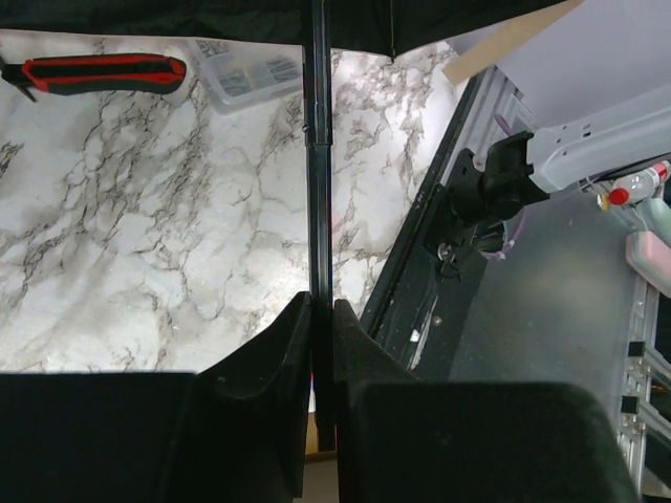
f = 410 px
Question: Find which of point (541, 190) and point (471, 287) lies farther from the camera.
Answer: point (471, 287)

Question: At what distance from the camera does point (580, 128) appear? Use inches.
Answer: 17.3

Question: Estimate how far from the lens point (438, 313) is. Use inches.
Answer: 22.0

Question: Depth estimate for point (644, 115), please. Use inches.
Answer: 15.2

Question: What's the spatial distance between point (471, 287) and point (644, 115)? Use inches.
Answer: 11.6

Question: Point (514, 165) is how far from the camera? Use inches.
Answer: 19.3

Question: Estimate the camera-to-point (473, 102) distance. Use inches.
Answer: 27.5

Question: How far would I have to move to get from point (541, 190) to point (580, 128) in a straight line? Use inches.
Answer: 3.0

